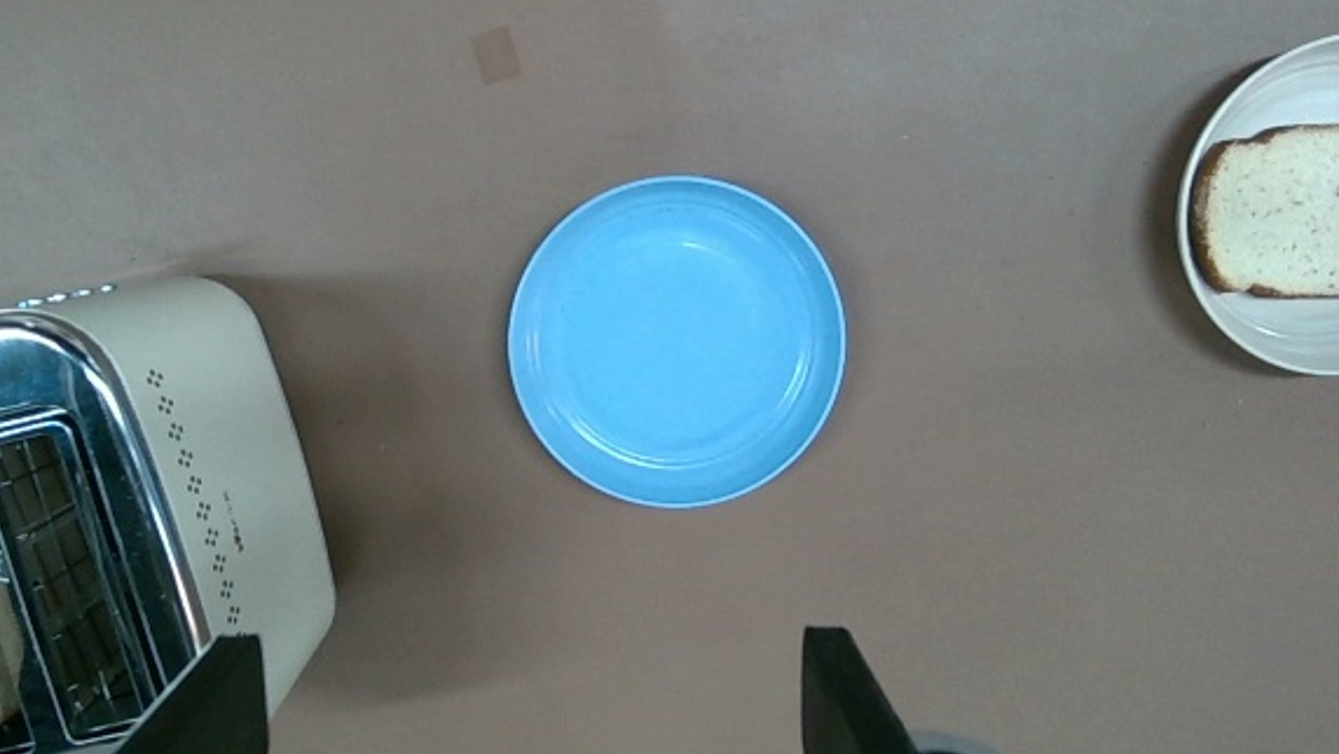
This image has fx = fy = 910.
Any idea how wide the blue plate is? about 20.0 centimeters
Which is closer to the camera if you compare the toaster and the blue plate? the toaster
dist the blue plate @ (677, 343) to the toaster @ (193, 488)? about 27.7 centimeters
